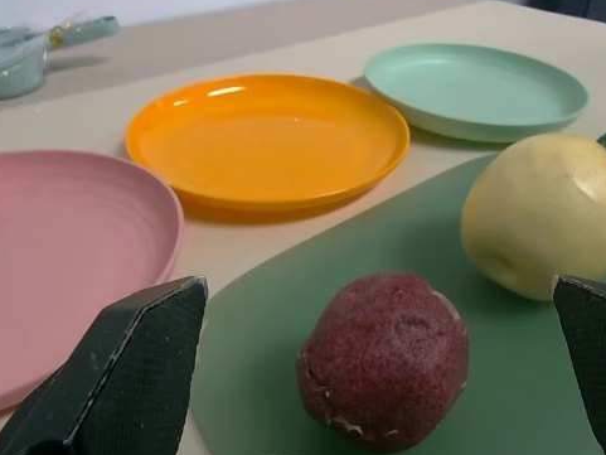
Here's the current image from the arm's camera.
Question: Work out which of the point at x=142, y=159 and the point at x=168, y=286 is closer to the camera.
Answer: The point at x=168, y=286 is the nearer one.

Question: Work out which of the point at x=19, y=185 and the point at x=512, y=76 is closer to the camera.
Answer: The point at x=19, y=185 is the nearer one.

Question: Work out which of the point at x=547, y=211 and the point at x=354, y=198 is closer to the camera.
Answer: The point at x=547, y=211 is the nearer one.

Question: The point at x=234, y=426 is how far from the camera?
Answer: The point at x=234, y=426 sits about 179 millimetres away.

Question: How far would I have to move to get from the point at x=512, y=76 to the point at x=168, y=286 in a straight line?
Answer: Straight line: 470 millimetres.

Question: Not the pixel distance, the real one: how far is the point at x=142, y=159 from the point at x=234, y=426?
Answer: About 196 millimetres, straight-line.

